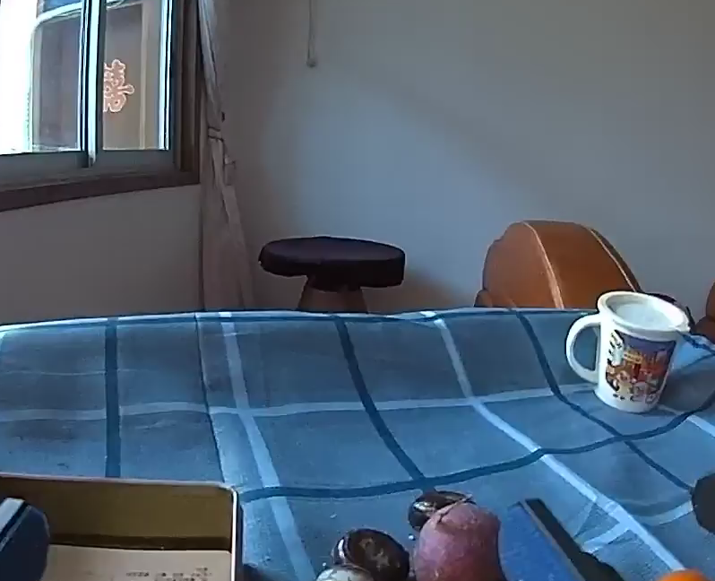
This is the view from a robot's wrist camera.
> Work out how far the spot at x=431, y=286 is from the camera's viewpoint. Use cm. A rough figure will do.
~263 centimeters
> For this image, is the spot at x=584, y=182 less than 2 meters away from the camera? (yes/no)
No
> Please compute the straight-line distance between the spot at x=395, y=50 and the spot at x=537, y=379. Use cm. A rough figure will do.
~225 centimeters
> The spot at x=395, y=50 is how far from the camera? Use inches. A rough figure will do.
~95 inches
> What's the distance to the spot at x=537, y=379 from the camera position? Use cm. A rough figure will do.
~52 centimeters
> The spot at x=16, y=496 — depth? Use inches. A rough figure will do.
~9 inches
